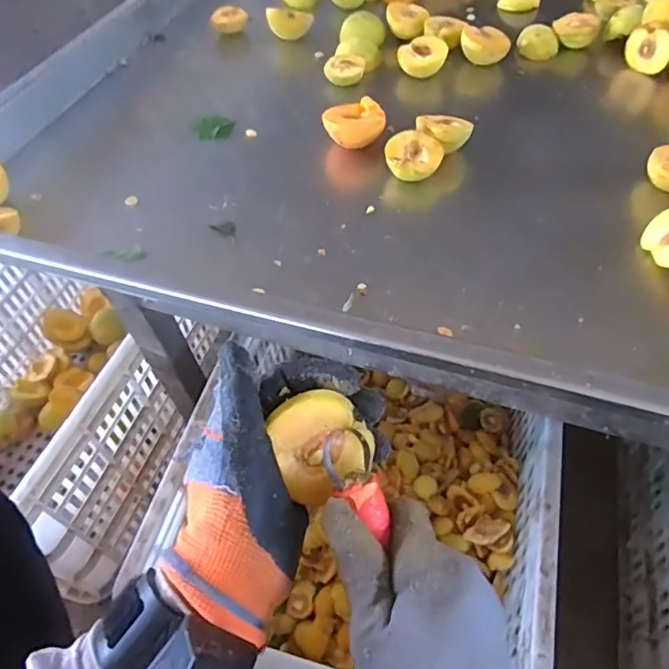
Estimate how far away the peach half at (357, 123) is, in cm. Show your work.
Edge pixels: (327, 134), (385, 114)
Actual size ≈ 7.2 cm
Size in pixels = √((385 - 327)² + (134 - 114)²) = 61 px
Focal length ≈ 530 px
Distance from the camera = focal length × actual size / size in pixels = 530 × 7.2 / 61 = 62.6 cm
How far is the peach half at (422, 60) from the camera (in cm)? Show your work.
Edge pixels: (396, 55), (447, 55)
Actual size ≈ 6.7 cm
Size in pixels = 447 - 396 = 51 px
Distance from the camera = focal length × actual size / size in pixels = 530 × 6.7 / 51 = 69.6 cm
